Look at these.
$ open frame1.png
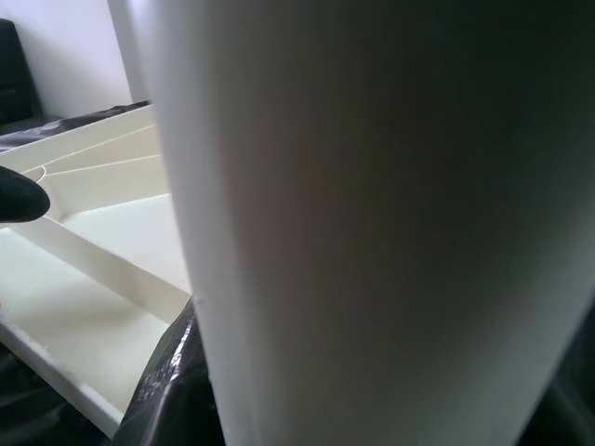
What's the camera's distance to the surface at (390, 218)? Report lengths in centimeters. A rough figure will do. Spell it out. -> five centimetres
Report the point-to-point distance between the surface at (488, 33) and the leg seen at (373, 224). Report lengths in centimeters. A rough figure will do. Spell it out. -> two centimetres
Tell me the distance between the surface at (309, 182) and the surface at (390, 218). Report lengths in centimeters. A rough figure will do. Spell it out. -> one centimetre
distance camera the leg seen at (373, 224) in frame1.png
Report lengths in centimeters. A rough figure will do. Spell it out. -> five centimetres
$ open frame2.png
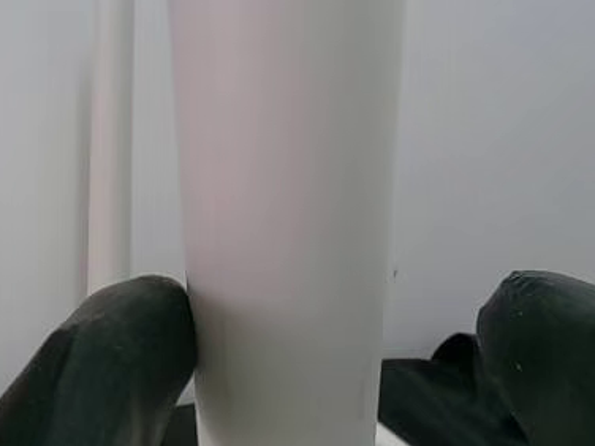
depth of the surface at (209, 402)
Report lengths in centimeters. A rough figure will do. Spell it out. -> ten centimetres
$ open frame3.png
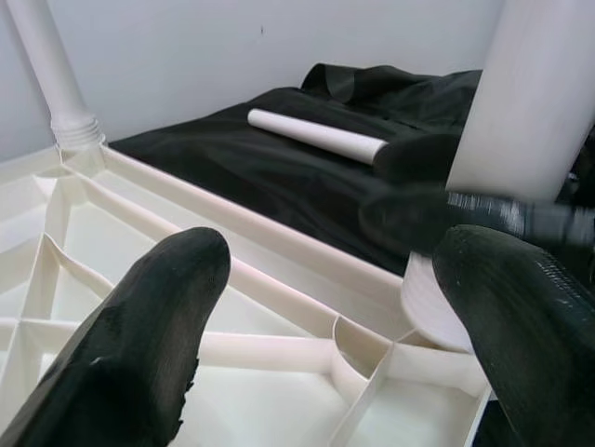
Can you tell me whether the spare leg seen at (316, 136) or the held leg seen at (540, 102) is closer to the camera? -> the held leg
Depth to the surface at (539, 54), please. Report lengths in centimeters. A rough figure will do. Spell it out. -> twelve centimetres
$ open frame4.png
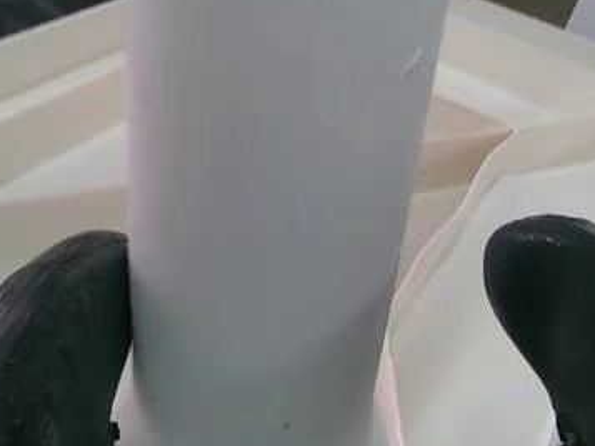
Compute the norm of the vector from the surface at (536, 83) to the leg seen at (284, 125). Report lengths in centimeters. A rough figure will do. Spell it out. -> thirty-six centimetres
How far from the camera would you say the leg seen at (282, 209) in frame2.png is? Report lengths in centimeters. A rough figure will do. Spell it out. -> nine centimetres
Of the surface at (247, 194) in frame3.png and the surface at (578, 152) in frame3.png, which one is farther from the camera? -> the surface at (247, 194) in frame3.png
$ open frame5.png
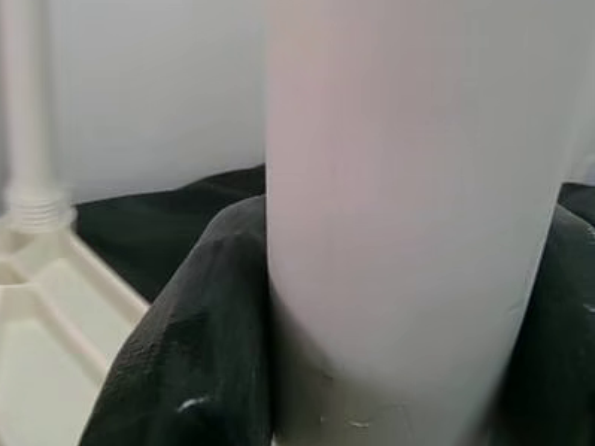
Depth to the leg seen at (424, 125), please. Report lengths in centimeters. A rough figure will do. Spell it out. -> five centimetres
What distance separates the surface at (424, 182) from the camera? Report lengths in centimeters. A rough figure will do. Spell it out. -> six centimetres
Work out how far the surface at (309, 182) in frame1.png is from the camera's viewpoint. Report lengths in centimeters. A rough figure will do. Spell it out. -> four centimetres
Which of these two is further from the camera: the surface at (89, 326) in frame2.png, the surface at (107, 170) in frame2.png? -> the surface at (107, 170) in frame2.png
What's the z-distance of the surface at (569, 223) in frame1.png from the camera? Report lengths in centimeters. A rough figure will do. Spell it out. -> five centimetres
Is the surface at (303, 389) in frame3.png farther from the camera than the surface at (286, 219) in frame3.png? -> no
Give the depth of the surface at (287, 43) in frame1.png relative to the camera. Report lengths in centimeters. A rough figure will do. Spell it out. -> four centimetres
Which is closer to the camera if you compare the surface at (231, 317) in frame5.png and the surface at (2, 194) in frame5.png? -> the surface at (231, 317) in frame5.png
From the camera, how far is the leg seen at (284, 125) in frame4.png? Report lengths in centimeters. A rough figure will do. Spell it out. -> seven centimetres
